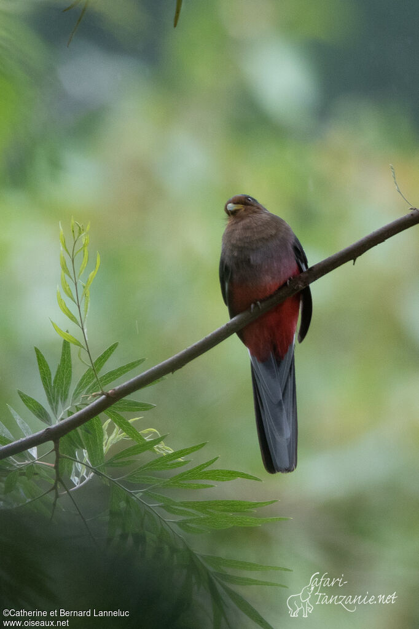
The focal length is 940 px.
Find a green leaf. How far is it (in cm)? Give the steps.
Position in the image: (227, 520)
Endpoints: (176, 522), (287, 519)
Apparent size = sqrt((287 - 176)**2 + (522 - 519)**2) = 111 px
Actual size ~ 11.3 cm
Depth = focal length * actual size / apparent size = 940 * 11.3 / 111 = 95.7 cm
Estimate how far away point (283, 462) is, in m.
1.42
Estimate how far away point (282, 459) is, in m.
1.42
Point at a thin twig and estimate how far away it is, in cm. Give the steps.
Position in the image: (56, 476)
Endpoints: (51, 519), (58, 439)
Apparent size = sqrt((58 - 51)**2 + (519 - 439)**2) = 80 px
Actual size ~ 8.0 cm
Depth = focal length * actual size / apparent size = 940 * 8.0 / 80 = 94.0 cm
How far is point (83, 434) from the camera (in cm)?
101.9
